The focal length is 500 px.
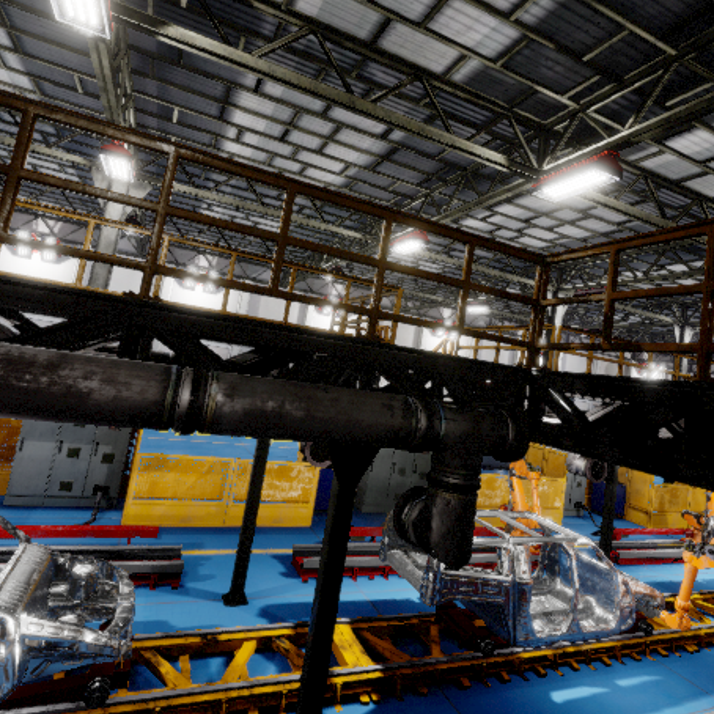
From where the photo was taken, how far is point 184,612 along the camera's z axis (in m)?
8.07

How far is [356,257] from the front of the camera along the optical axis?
4830 mm

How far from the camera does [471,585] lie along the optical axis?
22.1 ft

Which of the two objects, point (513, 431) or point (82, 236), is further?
point (82, 236)

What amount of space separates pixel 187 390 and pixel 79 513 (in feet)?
31.6

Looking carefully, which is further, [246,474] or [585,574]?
[246,474]

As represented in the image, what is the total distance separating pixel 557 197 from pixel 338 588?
25.3 feet

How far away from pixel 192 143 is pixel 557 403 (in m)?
12.1

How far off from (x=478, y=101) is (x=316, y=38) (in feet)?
9.95

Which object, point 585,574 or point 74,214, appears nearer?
point 74,214

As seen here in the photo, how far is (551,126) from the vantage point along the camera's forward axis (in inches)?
353

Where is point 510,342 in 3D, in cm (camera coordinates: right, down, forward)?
(174, -18, 550)

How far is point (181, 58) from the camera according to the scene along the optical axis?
9.35 metres

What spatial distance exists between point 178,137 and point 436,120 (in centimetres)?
711

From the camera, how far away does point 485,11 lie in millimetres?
6553

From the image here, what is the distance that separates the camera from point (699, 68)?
6.16m

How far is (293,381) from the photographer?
4354 millimetres

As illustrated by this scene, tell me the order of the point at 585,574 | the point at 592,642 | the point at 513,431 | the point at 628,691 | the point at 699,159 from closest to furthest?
the point at 513,431
the point at 628,691
the point at 592,642
the point at 585,574
the point at 699,159

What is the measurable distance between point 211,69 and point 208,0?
6.76ft

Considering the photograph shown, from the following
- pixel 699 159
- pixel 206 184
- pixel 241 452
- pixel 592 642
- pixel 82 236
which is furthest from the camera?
pixel 82 236

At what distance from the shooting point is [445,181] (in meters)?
12.8

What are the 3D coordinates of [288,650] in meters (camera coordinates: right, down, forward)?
(-0.84, 3.78, 7.03)

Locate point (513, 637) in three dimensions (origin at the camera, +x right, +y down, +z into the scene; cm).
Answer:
(219, 382, 707)
